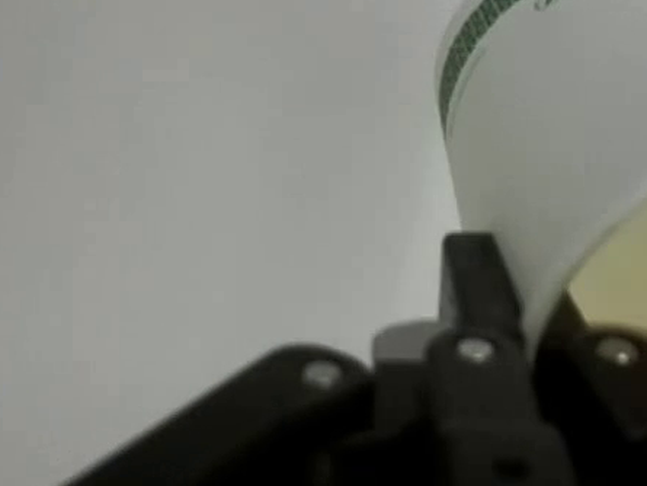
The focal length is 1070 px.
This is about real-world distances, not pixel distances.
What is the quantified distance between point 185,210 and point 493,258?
274mm

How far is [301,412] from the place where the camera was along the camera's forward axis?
115mm

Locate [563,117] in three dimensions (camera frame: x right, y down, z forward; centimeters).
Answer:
(3.6, -1.9, 16.1)

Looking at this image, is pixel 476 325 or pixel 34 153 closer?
pixel 476 325

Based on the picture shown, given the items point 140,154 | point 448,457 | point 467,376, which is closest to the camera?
point 448,457

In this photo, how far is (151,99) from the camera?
0.391m

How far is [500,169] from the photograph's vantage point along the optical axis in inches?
6.75

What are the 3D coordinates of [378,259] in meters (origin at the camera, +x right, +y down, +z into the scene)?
(0.022, 0.007, 0.433)

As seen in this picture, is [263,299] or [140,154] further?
[263,299]

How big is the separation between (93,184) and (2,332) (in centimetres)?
9.3

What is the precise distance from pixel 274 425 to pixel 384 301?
335mm

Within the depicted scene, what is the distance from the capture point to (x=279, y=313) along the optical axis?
451 mm

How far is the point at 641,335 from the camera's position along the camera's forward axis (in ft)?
0.437

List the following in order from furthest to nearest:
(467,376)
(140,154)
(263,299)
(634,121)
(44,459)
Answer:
(44,459) > (263,299) > (140,154) > (634,121) > (467,376)

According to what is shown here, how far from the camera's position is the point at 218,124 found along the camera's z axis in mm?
397

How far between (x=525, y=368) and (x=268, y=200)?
0.296 meters

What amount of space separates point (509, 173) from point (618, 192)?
0.104ft

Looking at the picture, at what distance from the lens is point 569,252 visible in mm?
139

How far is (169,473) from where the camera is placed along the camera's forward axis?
0.343 feet

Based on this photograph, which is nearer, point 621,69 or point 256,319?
point 621,69

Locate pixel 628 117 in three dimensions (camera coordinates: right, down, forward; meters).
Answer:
(0.042, -0.018, 0.149)

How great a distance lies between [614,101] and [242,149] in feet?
0.853

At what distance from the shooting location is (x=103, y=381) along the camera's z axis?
1.568 feet
